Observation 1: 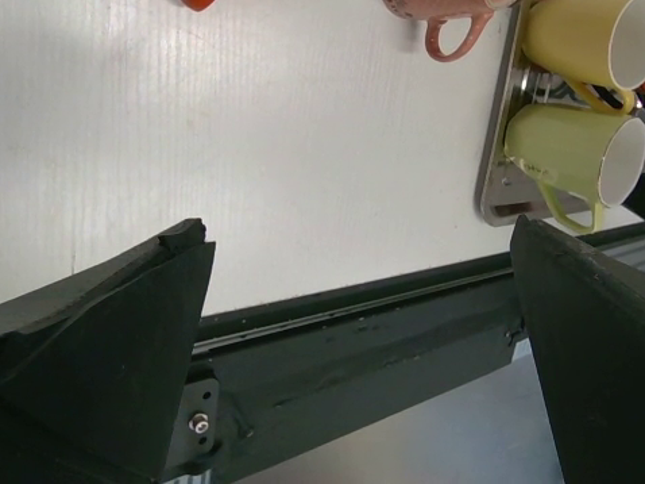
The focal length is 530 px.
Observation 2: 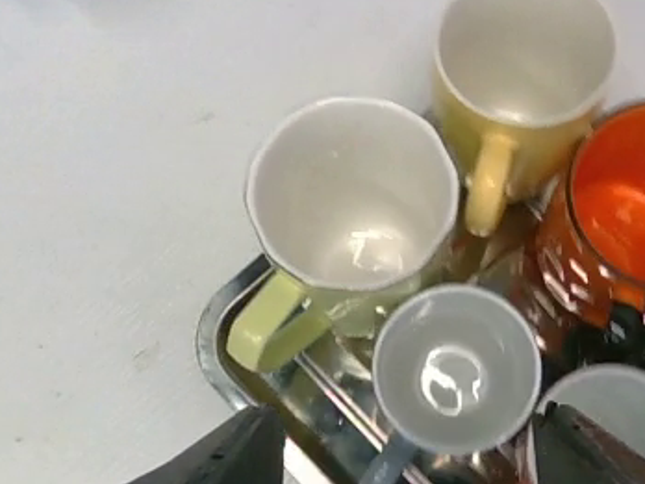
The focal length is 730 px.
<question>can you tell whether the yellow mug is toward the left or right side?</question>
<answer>right</answer>
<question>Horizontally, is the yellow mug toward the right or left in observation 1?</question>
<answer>right</answer>
